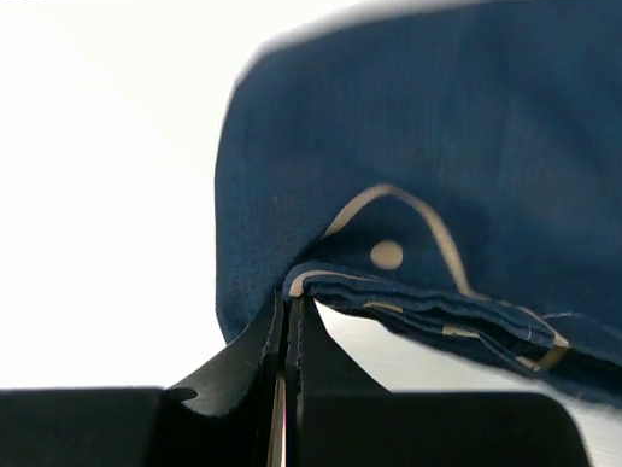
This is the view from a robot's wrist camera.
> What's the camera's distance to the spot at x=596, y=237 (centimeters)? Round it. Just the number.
22
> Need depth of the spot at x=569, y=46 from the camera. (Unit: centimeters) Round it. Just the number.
24
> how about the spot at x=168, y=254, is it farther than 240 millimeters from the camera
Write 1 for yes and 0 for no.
1
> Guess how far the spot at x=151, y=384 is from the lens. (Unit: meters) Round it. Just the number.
0.31
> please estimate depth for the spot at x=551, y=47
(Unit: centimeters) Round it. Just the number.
24
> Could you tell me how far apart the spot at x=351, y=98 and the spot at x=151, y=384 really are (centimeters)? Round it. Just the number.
22
